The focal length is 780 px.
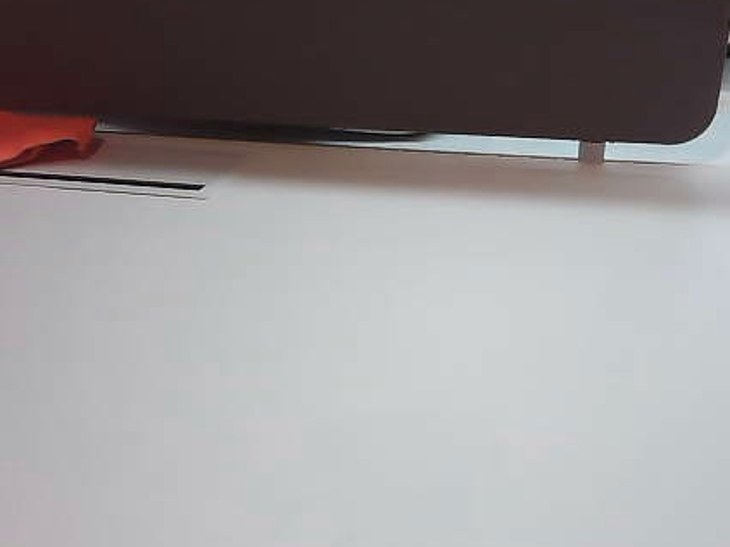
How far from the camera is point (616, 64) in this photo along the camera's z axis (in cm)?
64.9

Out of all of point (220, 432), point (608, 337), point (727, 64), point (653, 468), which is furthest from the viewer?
point (727, 64)

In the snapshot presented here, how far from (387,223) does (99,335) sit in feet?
0.74

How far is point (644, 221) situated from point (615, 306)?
13.8cm

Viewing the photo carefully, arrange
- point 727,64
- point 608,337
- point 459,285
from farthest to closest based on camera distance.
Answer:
point 727,64 > point 459,285 > point 608,337

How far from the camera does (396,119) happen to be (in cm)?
73.6

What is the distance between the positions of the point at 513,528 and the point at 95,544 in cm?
16.7

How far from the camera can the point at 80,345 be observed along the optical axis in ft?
1.53

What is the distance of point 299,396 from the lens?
0.41 m

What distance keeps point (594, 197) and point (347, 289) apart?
0.24 metres

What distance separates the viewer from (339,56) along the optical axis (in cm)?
72.1

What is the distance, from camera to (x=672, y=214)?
585mm

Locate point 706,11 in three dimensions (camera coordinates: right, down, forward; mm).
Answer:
(270, -208, 607)

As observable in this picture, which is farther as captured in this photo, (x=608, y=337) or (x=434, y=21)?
(x=434, y=21)

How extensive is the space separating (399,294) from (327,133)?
0.36 meters

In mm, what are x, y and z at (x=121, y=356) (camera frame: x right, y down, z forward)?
(-134, 46, 453)

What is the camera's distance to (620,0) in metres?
0.62

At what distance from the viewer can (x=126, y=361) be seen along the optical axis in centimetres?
44.7

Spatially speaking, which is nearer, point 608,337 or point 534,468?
point 534,468

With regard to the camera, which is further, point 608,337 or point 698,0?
point 698,0

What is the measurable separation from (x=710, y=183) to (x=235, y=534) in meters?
0.50

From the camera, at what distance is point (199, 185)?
69.7 centimetres

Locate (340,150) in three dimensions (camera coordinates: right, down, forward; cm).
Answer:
(-2.2, -11.7, 76.4)
